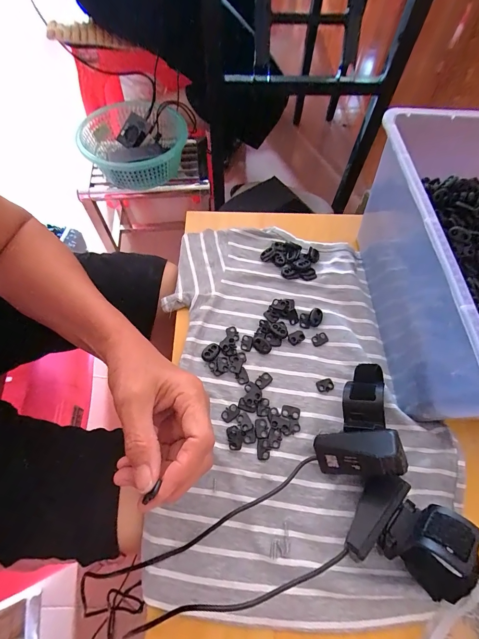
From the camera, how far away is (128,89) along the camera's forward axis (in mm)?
1373

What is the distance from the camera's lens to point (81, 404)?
525 millimetres

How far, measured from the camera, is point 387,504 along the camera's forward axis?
0.802 ft

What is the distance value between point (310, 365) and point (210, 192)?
605 mm

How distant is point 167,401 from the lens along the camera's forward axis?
224 mm

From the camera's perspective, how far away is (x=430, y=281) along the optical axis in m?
0.35

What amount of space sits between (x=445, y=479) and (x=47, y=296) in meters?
0.41

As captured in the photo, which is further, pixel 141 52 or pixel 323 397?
pixel 141 52

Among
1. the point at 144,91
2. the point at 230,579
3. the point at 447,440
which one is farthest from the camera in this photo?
the point at 144,91

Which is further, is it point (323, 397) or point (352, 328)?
point (352, 328)

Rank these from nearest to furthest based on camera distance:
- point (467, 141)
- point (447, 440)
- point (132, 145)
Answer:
point (447, 440)
point (467, 141)
point (132, 145)

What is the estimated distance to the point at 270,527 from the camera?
256 millimetres

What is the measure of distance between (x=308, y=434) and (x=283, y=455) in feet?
0.10

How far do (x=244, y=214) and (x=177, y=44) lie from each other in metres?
0.74

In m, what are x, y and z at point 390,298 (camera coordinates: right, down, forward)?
(0.178, -0.025, 0.358)

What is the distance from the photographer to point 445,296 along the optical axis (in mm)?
338

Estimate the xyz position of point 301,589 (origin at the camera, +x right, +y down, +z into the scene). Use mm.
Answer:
(48, 210, 237)

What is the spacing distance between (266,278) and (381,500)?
24.9cm

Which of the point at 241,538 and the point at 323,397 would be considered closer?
the point at 241,538

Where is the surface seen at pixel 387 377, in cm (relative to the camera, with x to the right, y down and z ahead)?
(15.6, 6.1, 31.9)

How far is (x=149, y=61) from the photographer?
751mm

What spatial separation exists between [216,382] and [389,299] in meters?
0.22

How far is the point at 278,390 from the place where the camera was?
0.31m
